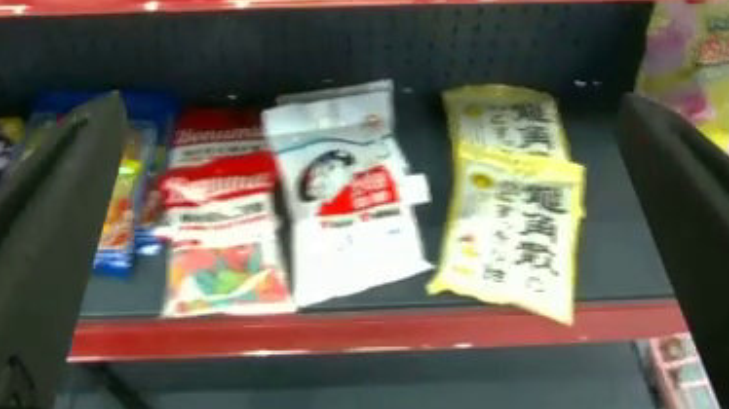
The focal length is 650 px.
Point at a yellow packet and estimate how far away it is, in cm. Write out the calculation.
Location: (519, 193)
Edge pixels: (448, 217), (576, 245)
Size in pixels = sqrt((576 - 448)**2 + (245 - 217)**2) = 131 px
Physical size ~ 12.5 cm
Distance = focal length * physical size / size in pixels = 650 * 12.5 / 131 = 62.0 cm
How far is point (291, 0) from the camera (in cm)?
30.9
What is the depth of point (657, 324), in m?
0.635
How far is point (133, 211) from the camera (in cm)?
66.2
